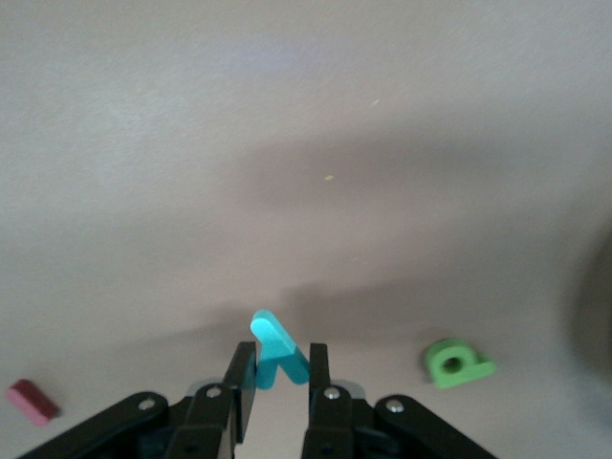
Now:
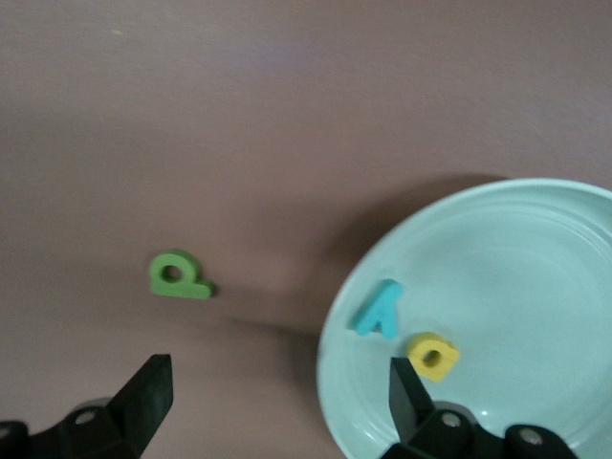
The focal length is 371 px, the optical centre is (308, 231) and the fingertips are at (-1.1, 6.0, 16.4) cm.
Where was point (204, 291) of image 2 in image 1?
[488, 367]
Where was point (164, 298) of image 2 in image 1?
[453, 389]
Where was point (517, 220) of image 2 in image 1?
out of view
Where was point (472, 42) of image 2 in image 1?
out of view
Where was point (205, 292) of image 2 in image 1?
[489, 368]
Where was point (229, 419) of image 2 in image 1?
out of view
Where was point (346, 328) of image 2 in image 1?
out of view
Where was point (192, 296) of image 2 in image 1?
[479, 376]
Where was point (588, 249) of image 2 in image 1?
out of view
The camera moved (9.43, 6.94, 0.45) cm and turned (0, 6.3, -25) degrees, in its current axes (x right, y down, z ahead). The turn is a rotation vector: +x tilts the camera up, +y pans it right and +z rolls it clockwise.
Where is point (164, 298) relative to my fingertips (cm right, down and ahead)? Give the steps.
In image 1: (453, 389)
Lens distortion: small
Corrected for the turn = (453, 389) rotated by (0, -6.3, 25) degrees = (332, 422)
Shift in x = 332 - 164 = 168 px
Pixels from centre = 332 - 308 = 24 px
Depth = (focal length * move right - pixels from centre * move ahead) / shift = (371 * 9.43 - 24 * 0.45) / 168 = (3498.53 - 10.8) / 168 = 3487.73 / 168 = 20.8 cm
Right of the camera = (x - centre x) * depth / focal length = (164 - 308) * 20.8 / 371 = -8.1 cm
Down from the camera = (y - centre y) * depth / focal length = (298 - 231) * 20.8 / 371 = 3.8 cm
From the fingertips = (right, down, depth) - fingertips = (-8.1, 3.8, 20.8) - (-1.1, 6.0, 16.4) = (-7.0, -2.2, 4.4) cm
Between the fingers? no
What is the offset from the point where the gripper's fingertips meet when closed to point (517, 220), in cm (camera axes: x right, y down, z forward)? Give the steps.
In image 1: out of view, so can't triangulate
Depth ≈ 19.0 cm
Right of the camera = (x - centre x) * depth / focal length = (517 - 308) * 19.0 / 371 = 10.7 cm
Down from the camera = (y - centre y) * depth / focal length = (220 - 231) * 19.0 / 371 = -0.6 cm
From the fingertips = (right, down, depth) - fingertips = (10.7, -0.6, 19.0) - (-1.1, 6.0, 16.4) = (11.8, -6.6, 2.6) cm
Between the fingers? no
